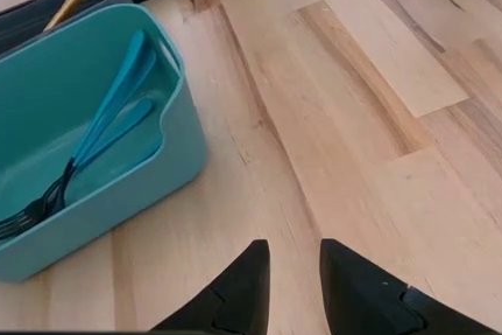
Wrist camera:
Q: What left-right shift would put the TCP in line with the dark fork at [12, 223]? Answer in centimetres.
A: 20.0 cm to the left
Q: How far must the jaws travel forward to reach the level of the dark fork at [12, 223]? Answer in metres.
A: 0.158 m
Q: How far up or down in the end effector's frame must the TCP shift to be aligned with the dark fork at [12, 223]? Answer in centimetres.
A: 6.8 cm down
